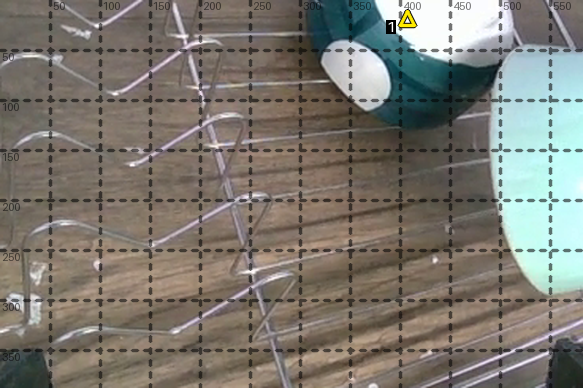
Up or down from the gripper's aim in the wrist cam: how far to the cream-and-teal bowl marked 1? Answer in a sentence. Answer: Jog 0.6 cm up.
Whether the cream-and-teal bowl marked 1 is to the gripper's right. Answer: Yep
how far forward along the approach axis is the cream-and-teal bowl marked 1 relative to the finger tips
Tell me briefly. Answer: Around 23.0 cm to go.
